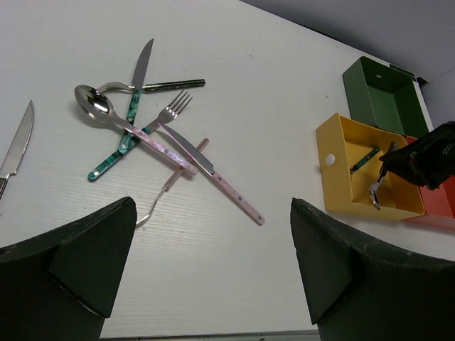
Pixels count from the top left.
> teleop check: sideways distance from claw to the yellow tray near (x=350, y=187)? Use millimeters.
My estimate is 224 mm to the right.
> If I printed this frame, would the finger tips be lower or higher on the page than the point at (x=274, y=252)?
In the frame, the finger tips appear higher than the point at (x=274, y=252).
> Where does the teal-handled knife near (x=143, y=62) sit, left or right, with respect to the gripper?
Going by the photo, left.
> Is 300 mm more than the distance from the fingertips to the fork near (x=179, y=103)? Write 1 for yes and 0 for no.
0
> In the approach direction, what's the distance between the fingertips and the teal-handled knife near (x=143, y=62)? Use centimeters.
Still 37.7 cm.
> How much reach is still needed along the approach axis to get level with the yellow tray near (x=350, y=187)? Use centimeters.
20.3 cm from the fingertips.
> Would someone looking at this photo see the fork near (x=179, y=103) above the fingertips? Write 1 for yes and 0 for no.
1.
